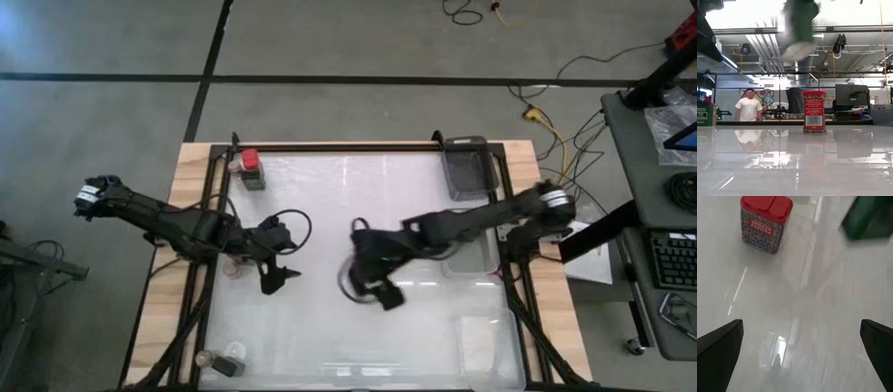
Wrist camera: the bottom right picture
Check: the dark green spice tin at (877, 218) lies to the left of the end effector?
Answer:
nope
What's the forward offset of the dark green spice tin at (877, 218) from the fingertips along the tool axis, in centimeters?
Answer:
around 6.2 centimeters
